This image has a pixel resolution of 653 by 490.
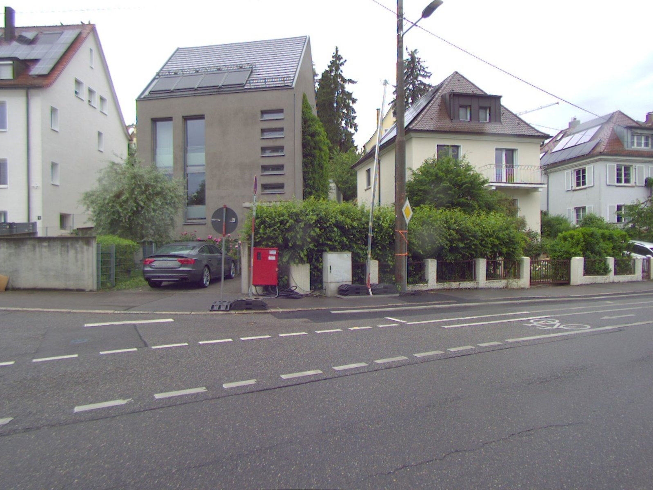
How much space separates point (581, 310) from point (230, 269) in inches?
435

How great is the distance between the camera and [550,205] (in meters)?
36.8

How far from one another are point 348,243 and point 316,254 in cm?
111

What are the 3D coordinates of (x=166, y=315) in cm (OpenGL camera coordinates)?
(-310, -130, -763)

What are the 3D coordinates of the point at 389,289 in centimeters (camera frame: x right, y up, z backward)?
(183, -126, -1182)

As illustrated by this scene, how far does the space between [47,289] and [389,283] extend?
32.1ft

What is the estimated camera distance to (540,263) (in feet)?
71.6

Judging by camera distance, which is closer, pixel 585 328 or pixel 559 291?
pixel 585 328

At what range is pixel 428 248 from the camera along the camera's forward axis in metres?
14.2

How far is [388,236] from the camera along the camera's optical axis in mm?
12946

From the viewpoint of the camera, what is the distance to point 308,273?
11.7 metres

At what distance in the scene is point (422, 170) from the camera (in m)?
19.4

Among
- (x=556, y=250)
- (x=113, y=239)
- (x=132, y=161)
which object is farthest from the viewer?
(x=556, y=250)

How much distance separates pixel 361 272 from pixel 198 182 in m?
12.6

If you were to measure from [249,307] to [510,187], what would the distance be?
21925 millimetres

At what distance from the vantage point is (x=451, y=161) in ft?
66.0

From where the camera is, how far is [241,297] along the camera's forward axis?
29.0ft

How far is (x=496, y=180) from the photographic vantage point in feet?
79.7

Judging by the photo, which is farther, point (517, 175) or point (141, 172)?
point (517, 175)

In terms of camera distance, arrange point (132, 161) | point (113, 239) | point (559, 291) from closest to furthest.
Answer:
point (113, 239) → point (559, 291) → point (132, 161)

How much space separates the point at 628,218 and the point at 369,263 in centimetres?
2363

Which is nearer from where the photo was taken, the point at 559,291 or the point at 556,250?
the point at 559,291

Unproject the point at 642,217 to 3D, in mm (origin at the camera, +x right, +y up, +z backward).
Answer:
(19304, 1602, -25814)
